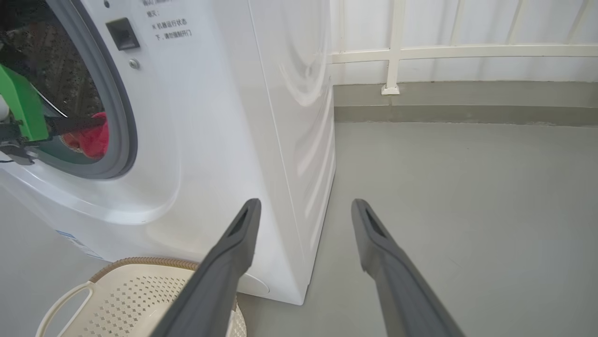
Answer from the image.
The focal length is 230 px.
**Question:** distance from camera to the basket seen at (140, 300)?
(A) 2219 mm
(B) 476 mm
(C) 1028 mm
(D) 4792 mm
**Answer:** B

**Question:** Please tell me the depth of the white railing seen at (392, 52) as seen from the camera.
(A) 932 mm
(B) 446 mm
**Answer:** A

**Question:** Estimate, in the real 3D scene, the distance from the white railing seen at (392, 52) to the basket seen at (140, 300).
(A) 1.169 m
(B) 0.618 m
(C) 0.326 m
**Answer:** A

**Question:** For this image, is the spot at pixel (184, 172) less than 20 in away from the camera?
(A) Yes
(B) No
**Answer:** A

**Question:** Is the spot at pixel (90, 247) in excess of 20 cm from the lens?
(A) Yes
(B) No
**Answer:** A

